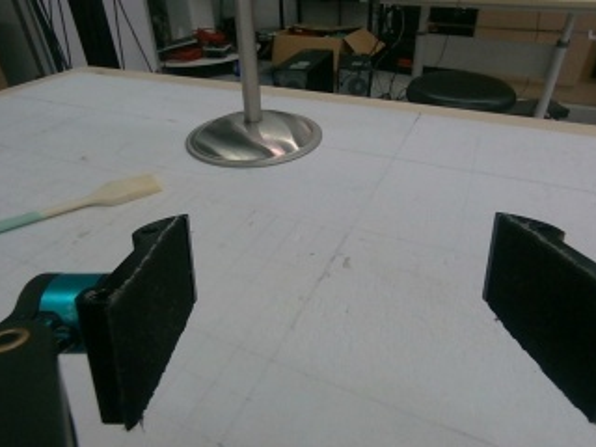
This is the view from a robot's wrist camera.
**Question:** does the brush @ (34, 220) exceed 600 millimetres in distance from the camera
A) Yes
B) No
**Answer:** B)

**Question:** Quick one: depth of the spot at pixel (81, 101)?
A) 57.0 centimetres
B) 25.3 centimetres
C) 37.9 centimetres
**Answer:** A)

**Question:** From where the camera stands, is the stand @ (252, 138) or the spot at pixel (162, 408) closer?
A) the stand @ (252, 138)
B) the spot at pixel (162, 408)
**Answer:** B)

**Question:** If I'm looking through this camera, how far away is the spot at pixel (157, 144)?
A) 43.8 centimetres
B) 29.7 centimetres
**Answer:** A)

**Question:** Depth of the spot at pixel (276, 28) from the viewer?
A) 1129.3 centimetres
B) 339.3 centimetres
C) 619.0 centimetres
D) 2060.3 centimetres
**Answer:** B)

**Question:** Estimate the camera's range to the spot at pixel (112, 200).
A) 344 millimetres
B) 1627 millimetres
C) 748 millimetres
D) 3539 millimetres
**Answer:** A)

